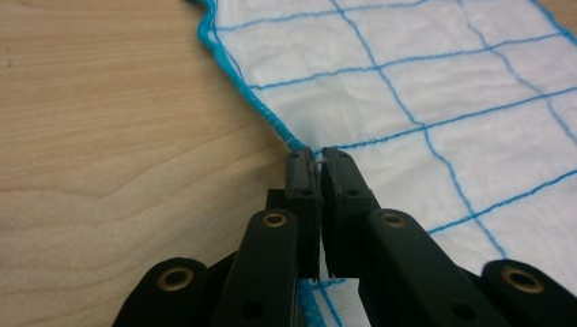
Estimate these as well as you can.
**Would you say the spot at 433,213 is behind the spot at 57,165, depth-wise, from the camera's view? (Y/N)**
Y

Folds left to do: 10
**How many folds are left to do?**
10 folds

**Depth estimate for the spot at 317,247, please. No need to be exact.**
8 cm

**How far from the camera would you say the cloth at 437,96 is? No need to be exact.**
17 cm

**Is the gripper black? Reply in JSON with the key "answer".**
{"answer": "yes"}

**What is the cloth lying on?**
The cloth is lying on a light wooden surface.

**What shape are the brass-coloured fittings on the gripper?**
They are round, like small rings.

